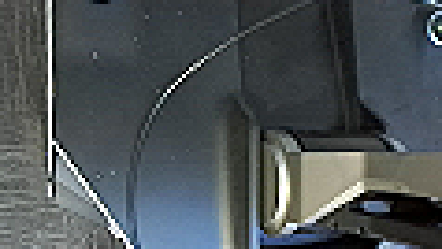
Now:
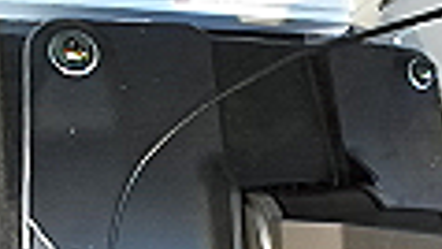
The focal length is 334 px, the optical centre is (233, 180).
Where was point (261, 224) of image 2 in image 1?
[280, 158]
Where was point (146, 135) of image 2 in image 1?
[168, 68]
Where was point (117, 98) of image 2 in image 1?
[139, 27]
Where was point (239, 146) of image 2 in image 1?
[256, 88]
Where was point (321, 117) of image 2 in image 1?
[338, 65]
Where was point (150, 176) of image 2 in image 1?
[171, 109]
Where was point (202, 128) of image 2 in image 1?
[223, 66]
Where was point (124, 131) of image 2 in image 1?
[146, 62]
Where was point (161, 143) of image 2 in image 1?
[183, 76]
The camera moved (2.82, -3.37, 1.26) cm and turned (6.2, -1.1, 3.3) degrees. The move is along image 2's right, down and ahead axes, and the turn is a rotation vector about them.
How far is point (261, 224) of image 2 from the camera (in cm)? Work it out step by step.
In image 1: (280, 158)
Lens distortion: small
Without the rotation = (280, 158) rotated by (-6.2, 1.1, -3.3) degrees = (286, 191)
Disparity in y = 191 - 224 = -33 px
Pixels from centre = 191 - 180 = 11 px
Depth = (focal length * move down - pixels from centre * move ahead) / disparity = (334 * (-3.37) - 11 * 1.26) / (-33) = (-1125.58 - 13.86) / (-33) = -1139.44 / (-33) = 34.5 cm
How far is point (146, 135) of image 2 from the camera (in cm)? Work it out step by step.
In image 1: (168, 68)
Lens distortion: small
Without the rotation = (168, 68) rotated by (-6.2, 1.1, -3.3) degrees = (171, 111)
Disparity in x = 171 - 146 = 25 px
Pixels from centre = 171 - 233 = -62 px
Depth = (focal length * move right - pixels from centre * move ahead) / disparity = (334 * 2.82 - (-62) * 1.26) / 25 = (941.88 - (-78.12)) / 25 = 1020 / 25 = 40.8 cm
